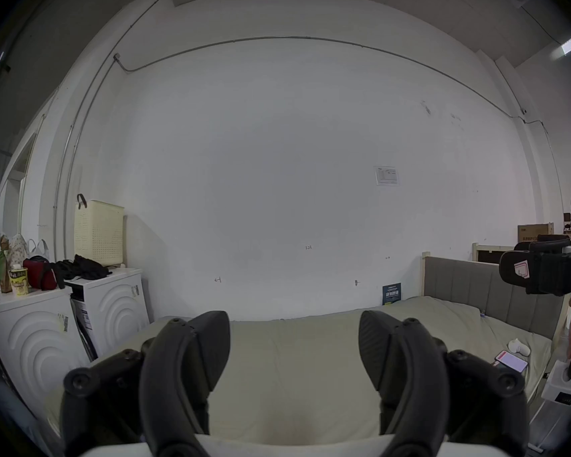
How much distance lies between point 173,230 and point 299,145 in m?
1.128

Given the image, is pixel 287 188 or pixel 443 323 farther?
pixel 287 188

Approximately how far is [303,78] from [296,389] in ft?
6.922

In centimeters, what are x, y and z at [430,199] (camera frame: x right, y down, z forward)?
(125.6, -25.6, 133.2)

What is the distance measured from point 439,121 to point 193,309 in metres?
2.923

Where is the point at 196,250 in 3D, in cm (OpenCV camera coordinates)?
(-63.7, 15.3, 126.0)

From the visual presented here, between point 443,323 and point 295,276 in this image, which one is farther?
point 295,276

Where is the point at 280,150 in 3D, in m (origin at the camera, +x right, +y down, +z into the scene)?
(-0.040, -0.571, 1.317)

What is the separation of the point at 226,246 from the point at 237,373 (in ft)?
2.732

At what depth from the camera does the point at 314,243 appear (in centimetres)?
128.3

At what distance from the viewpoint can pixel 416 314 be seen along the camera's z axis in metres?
0.905

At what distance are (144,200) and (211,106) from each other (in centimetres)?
95.4

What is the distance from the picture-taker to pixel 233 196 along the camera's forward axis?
128.8 cm

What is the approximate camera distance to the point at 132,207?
1261 mm

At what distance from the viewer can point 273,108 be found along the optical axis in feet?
4.392

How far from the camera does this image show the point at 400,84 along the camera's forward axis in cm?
140.1

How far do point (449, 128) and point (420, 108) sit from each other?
0.437m

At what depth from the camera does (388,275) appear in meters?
1.287

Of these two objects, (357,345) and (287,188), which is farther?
(287,188)

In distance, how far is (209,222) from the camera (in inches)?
50.11

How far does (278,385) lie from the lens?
53.2 cm
